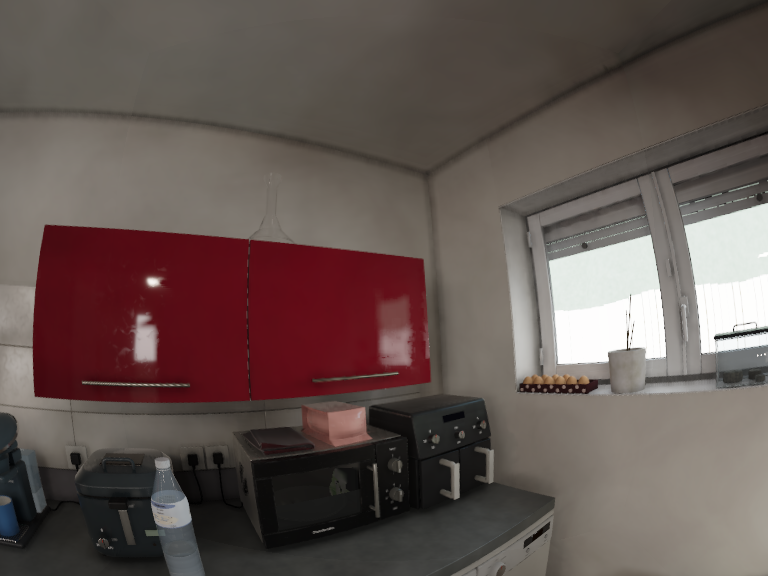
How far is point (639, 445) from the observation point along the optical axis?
2.636 feet

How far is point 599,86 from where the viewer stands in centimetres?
94.3

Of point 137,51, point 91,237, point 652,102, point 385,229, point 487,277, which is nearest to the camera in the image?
point 91,237

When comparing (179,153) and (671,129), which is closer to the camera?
(671,129)

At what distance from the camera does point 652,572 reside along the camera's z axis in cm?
62.0

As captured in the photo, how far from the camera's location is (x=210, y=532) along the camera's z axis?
2.435 ft

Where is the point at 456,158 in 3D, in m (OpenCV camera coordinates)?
(0.355, -0.634, 1.597)

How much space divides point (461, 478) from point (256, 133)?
60.59 inches

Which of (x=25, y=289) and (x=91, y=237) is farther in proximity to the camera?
(x=25, y=289)

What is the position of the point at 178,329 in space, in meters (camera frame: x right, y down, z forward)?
(-0.513, 0.104, 0.760)

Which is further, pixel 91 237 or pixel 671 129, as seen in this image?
pixel 671 129

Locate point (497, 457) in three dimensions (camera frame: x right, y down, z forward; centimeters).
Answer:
(47.6, 71.1, 128.7)

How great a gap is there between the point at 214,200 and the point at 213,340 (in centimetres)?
61.8

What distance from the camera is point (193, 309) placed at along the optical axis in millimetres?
789

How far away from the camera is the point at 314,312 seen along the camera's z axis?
38.31 inches

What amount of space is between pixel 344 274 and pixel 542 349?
2.905ft

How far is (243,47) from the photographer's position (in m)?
0.823

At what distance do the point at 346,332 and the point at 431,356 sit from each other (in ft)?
2.286

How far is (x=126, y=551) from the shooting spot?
49.6 centimetres

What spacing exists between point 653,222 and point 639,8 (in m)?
0.726

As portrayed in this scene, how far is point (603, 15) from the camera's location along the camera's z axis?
0.661 meters

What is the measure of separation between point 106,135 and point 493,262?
1.652 metres

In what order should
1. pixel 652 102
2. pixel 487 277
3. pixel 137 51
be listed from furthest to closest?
pixel 487 277
pixel 652 102
pixel 137 51
